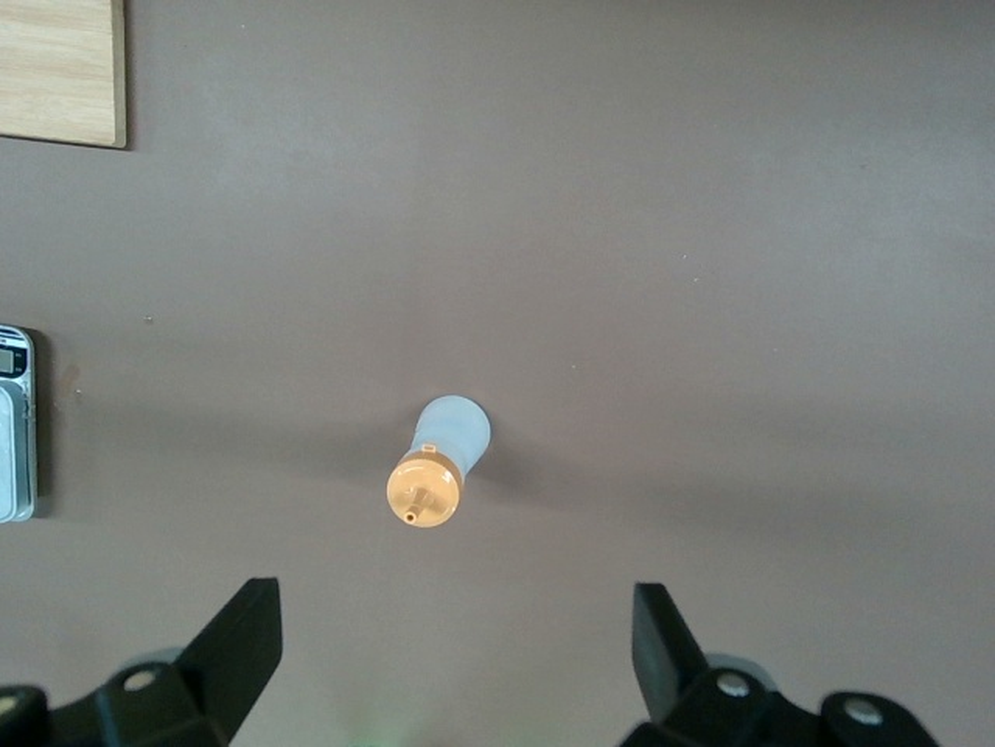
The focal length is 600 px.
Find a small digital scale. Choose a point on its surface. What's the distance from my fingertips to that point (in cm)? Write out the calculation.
Where the fingertips would meet: at (461, 595), depth ≈ 16.4 cm
Small digital scale: at (19, 458), depth ≈ 59.3 cm
Ahead = object depth − fingertip depth = 59.3 − 16.4 = 42.9 cm
Right of the fingertips ≈ -46.9 cm
Down from the fingertips ≈ 2.2 cm
Distance = √(ahead² + right² + down²) = √(42.9² + (-46.9)² + 2.2²) = 63.6 cm
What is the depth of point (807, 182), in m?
0.52
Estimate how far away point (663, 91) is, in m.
0.51
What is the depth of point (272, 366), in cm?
58.5
